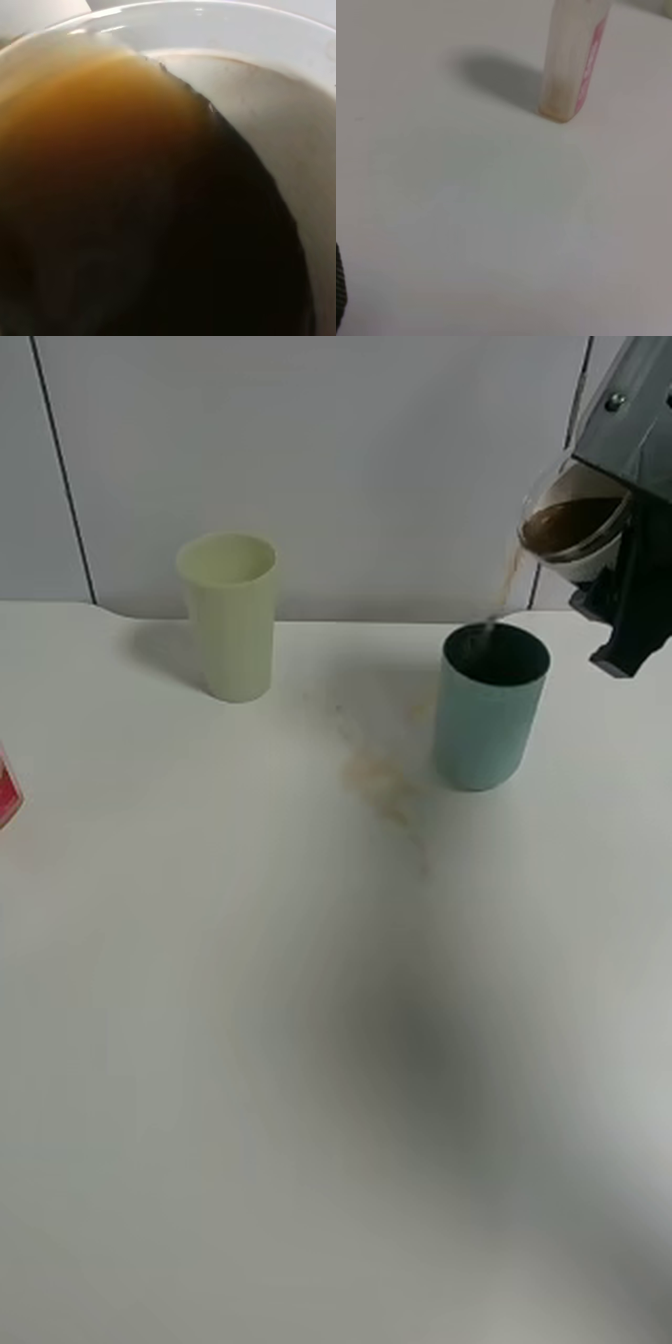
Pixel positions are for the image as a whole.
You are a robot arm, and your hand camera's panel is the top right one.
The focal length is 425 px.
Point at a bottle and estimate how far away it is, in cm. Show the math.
Pixel: (572, 63)
Edge pixels: (546, 50), (594, 64)
Size in the image = √((594 - 546)² + (64 - 50)²) = 50 px
Actual size ≈ 4.1 cm
Distance = focal length × actual size / size in the image = 425 × 4.1 / 50 = 34.8 cm
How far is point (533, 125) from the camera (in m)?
0.38
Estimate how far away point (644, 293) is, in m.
0.28
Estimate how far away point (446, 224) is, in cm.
31.4
